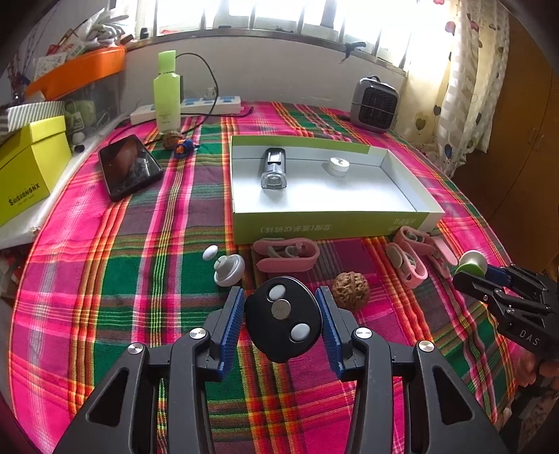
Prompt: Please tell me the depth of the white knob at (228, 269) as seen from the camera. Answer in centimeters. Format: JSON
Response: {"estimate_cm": 14.1}

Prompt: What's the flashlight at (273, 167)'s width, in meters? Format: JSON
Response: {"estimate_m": 0.024}

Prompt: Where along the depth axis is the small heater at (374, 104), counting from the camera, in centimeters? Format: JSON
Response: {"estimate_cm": 40.3}

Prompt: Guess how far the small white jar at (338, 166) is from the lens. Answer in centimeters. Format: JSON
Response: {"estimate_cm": 25.3}

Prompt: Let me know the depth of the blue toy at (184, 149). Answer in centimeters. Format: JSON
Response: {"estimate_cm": 25.5}

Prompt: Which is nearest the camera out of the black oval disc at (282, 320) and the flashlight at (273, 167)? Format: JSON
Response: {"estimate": "black oval disc"}

